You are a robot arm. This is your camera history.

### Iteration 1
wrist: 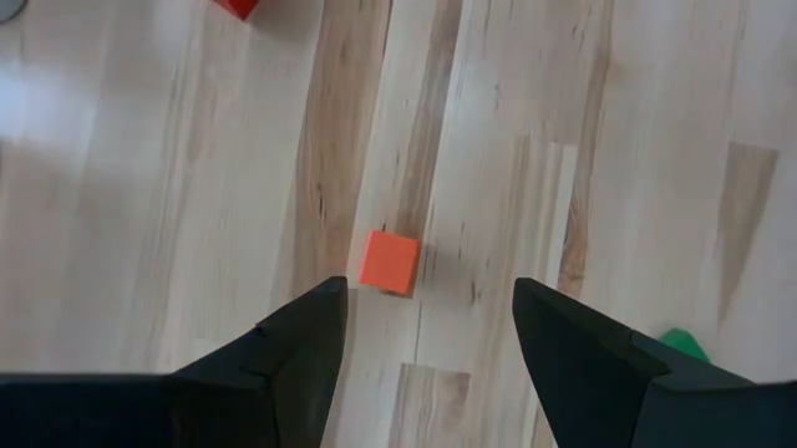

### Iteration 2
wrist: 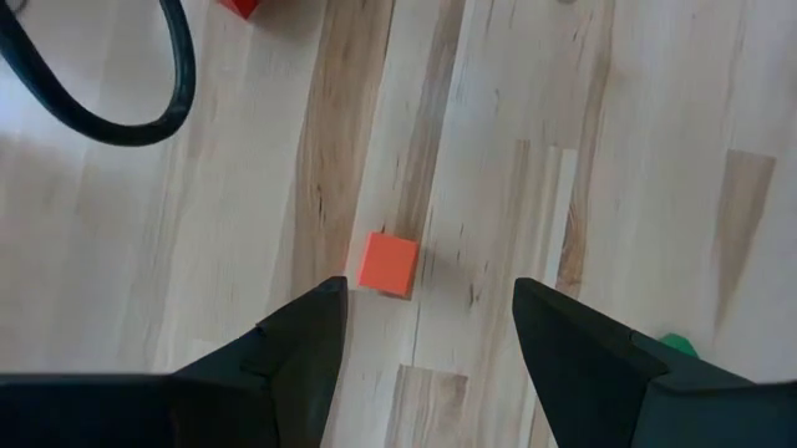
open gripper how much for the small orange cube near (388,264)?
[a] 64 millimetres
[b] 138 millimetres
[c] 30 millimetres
c

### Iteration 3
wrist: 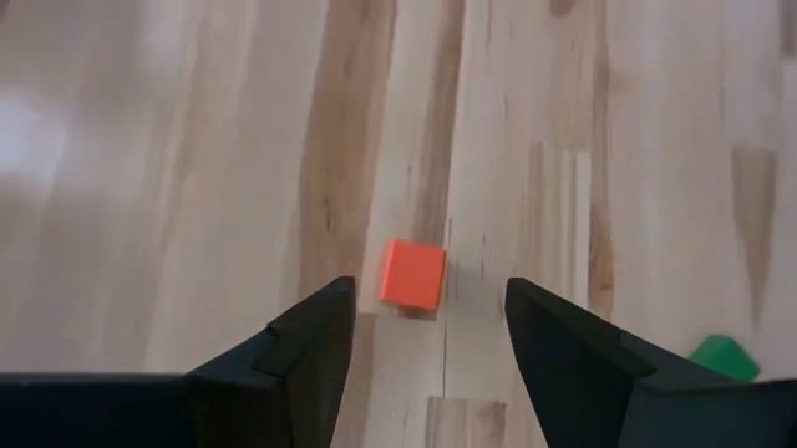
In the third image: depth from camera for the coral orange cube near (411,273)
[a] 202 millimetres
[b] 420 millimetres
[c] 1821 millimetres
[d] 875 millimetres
a
